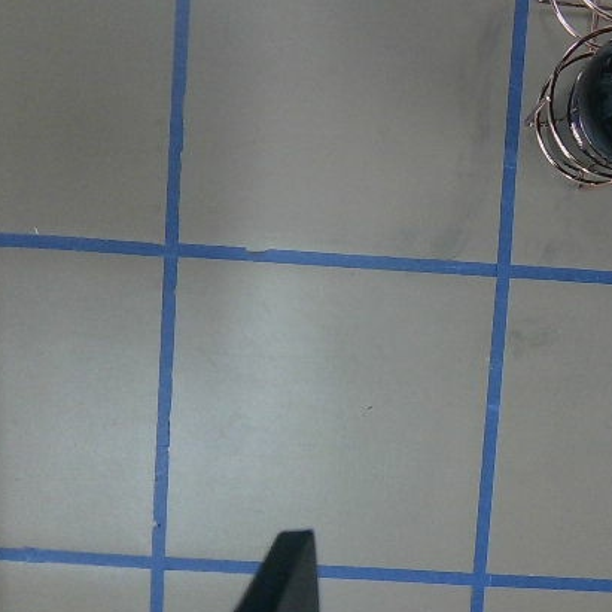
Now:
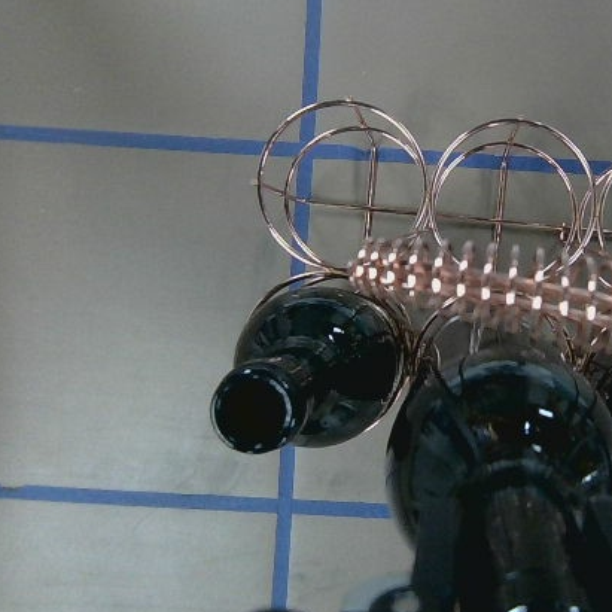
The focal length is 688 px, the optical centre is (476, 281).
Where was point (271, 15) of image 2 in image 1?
out of view
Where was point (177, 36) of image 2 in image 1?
out of view
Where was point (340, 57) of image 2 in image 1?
out of view
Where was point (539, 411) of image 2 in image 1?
moved
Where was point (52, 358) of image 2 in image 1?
[295, 132]
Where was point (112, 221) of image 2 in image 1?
[349, 5]
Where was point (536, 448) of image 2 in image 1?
moved
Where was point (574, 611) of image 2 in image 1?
on the gripper
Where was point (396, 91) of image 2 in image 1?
out of view
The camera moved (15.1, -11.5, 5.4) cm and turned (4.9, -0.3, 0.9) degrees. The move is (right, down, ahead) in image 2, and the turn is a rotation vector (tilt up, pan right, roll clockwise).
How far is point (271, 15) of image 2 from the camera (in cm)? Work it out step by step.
Match in image 1: out of view, so can't triangulate
Estimated depth ≈ 46.2 cm
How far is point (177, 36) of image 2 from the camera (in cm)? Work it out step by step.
Match in image 1: out of view, so can't triangulate
Estimated depth ≈ 46.1 cm
